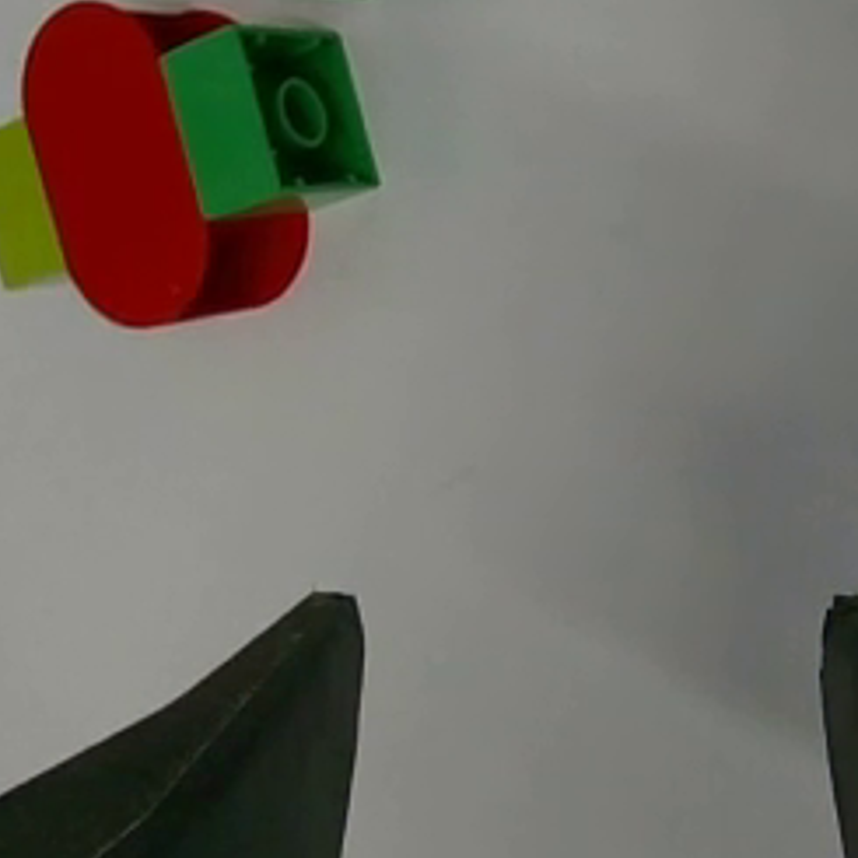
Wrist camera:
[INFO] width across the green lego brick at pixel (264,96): 35 millimetres
